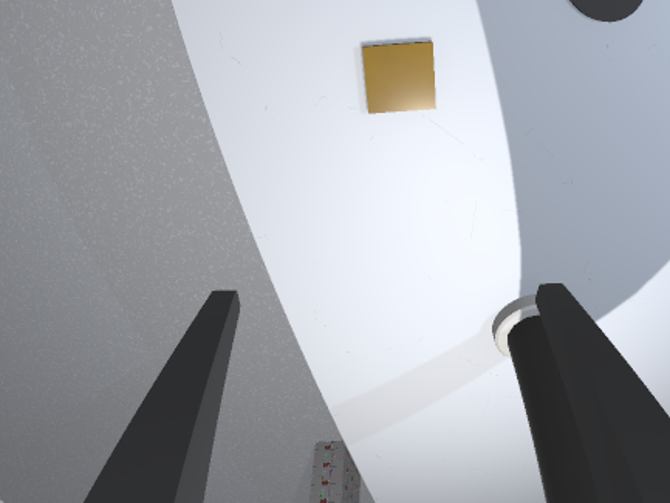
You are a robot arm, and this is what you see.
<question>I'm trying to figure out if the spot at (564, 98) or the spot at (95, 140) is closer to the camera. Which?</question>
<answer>spot at (564, 98)</answer>
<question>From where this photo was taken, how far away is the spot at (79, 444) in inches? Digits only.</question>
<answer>82.1</answer>
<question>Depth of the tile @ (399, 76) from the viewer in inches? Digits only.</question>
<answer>13.7</answer>
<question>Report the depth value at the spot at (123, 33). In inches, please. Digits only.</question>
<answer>35.2</answer>
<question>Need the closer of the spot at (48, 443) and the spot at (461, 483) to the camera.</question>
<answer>spot at (461, 483)</answer>
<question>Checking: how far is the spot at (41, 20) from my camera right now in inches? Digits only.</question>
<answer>34.4</answer>
